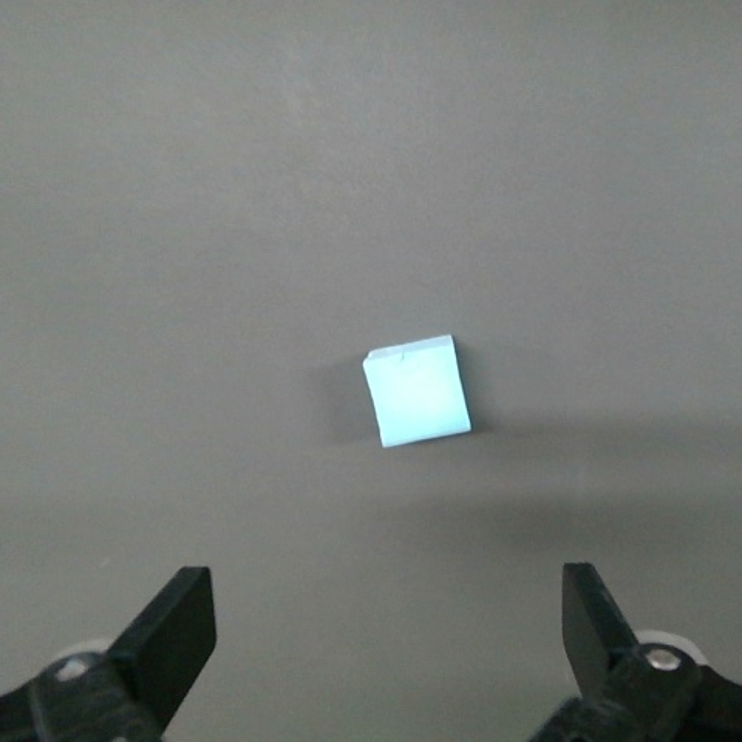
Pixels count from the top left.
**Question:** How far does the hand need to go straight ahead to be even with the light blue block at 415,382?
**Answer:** The light blue block at 415,382 is 24.2 cm ahead.

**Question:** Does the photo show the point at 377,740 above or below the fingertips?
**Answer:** In the photo, the point at 377,740 is below the fingertips.

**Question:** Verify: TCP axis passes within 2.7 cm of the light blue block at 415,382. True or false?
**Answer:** False.

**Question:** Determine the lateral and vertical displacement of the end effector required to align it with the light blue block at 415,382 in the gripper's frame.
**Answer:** Shift 0.1 cm right and 3.8 cm up.

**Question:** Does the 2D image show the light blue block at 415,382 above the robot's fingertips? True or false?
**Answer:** True.

